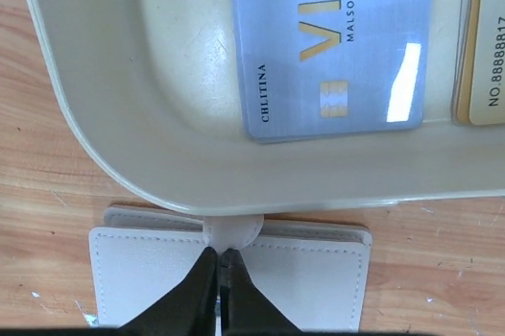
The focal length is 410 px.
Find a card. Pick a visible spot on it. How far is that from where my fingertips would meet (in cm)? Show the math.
Where the fingertips would meet: pixel (223, 260), depth: about 14.9 cm
Card: pixel (332, 31), depth: about 11.9 cm
Forward = object depth - fingertip depth = 11.9 - 14.9 = -3.0 cm
Right of the fingertips: about 3.3 cm
Down from the fingertips: about -7.0 cm
Distance = sqrt(forward^2 + right^2 + down^2) = sqrt((-3.0)^2 + 3.3^2 + (-7.0)^2) = 8.3 cm
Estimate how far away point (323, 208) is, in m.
0.106
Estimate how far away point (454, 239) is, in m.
0.152
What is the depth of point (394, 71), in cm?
12.2
